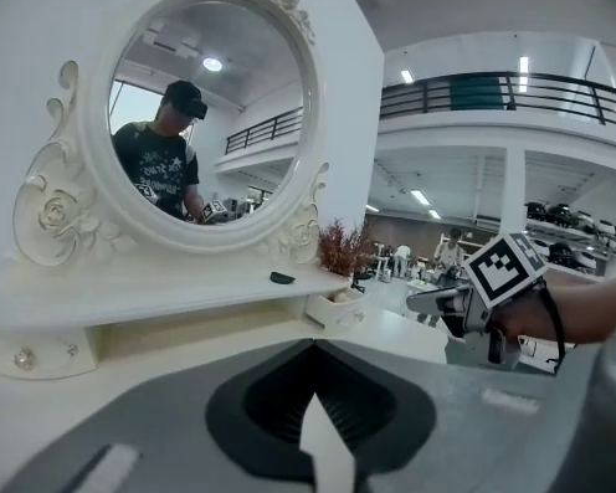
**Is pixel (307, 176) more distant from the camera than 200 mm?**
yep

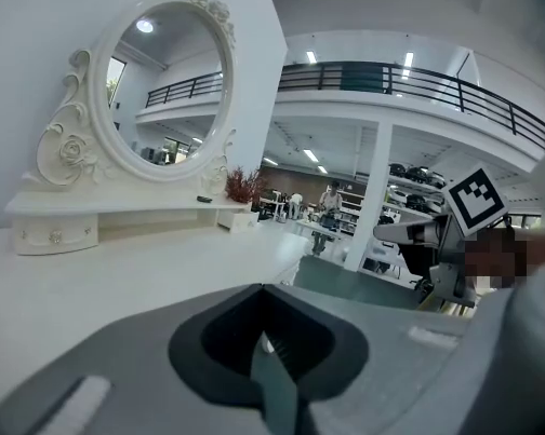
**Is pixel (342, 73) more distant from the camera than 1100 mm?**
yep

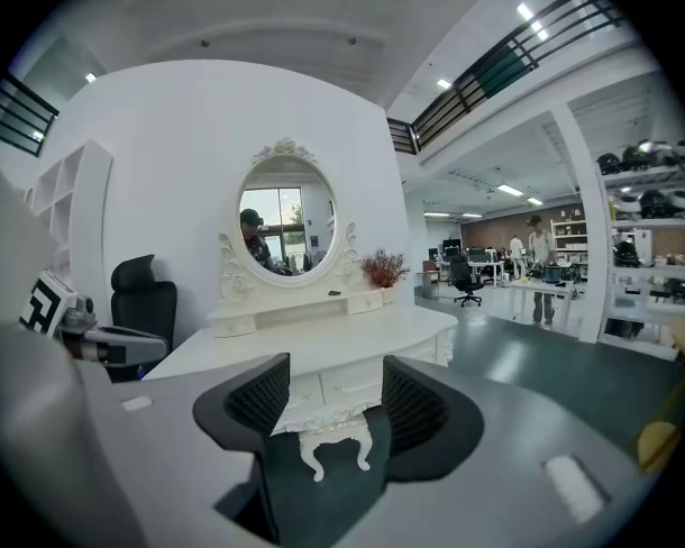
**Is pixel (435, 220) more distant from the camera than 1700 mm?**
yep

